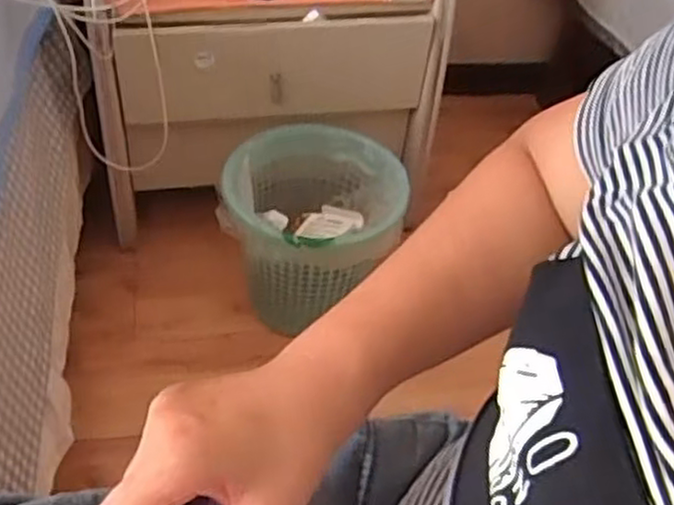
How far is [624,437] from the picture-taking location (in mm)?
235

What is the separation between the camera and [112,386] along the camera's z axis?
3.281ft

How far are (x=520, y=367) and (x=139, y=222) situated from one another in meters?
0.950

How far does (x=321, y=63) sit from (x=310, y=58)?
0.064 ft

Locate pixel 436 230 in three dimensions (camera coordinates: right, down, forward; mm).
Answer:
(55, -13, 412)

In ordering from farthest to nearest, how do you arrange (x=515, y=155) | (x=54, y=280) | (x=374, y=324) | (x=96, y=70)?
(x=96, y=70) → (x=54, y=280) → (x=515, y=155) → (x=374, y=324)

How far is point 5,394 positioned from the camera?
65.7 centimetres

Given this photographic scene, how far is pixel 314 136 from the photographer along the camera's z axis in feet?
3.444

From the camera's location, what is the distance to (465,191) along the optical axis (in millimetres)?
430

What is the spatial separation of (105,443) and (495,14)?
3.778ft

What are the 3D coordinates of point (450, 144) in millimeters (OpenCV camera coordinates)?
(219, -214, 1445)

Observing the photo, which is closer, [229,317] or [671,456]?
[671,456]

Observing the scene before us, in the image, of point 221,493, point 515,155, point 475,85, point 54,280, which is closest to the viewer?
point 221,493

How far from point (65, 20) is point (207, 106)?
0.223m

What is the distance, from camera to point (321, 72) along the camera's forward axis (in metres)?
1.027

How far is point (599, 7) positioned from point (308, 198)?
0.558 m

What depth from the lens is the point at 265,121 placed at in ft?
3.478

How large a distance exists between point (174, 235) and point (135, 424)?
1.090 feet

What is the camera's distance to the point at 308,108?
3.491 feet

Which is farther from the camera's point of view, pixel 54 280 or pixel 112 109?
pixel 112 109

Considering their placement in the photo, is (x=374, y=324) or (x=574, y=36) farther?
(x=574, y=36)

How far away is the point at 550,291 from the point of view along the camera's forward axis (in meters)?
0.300

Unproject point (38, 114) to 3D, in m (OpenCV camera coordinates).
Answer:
(-0.377, -0.174, 0.877)
